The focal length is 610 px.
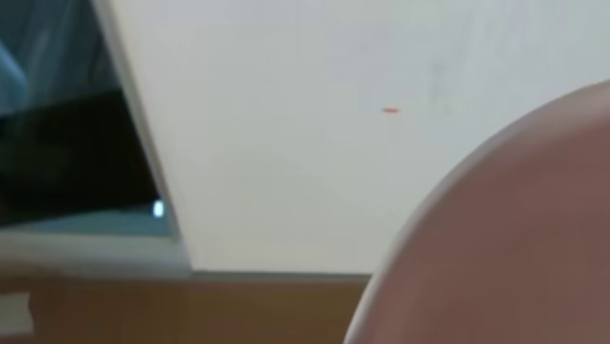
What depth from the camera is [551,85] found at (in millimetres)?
412

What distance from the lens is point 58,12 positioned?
1.438 feet

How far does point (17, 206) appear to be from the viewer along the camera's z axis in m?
0.750

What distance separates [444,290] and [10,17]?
0.433 metres

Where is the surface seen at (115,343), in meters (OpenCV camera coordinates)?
(-0.215, 0.195, 0.696)

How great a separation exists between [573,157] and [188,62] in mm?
333

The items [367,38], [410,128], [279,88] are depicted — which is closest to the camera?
[367,38]

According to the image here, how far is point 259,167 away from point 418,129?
14.3 centimetres

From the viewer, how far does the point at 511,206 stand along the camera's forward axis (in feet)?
0.377

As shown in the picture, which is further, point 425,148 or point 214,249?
point 214,249

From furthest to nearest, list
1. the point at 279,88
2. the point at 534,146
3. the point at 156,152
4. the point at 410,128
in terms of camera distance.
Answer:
the point at 156,152, the point at 410,128, the point at 279,88, the point at 534,146

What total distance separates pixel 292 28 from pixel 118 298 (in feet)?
1.531

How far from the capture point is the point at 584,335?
0.114m

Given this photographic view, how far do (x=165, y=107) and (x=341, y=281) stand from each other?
1.203 ft

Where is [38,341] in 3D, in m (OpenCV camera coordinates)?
(-0.300, 0.191, 0.694)

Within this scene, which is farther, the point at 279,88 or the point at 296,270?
the point at 296,270

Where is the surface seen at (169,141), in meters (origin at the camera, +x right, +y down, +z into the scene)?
(-0.110, -0.025, 0.500)

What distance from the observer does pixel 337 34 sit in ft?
1.252

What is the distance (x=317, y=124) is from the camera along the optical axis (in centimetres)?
46.7

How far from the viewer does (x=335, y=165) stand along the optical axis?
51.8 cm

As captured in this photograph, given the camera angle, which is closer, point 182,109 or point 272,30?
point 272,30

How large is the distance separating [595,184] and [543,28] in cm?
28.3

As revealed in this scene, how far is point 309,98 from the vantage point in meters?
0.439
